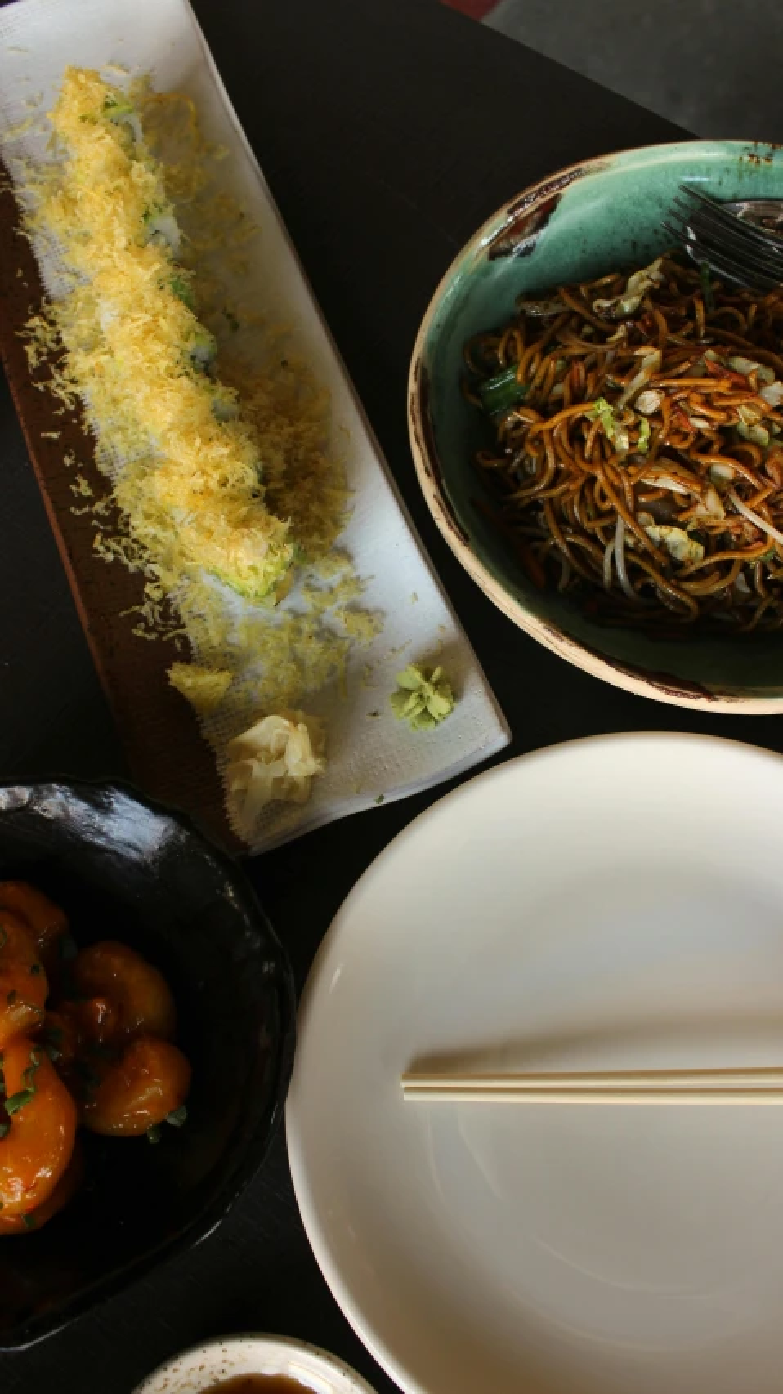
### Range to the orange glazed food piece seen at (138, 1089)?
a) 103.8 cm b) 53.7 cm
b) 53.7 cm

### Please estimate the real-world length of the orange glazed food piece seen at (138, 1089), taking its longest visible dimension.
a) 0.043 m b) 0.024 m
a) 0.043 m

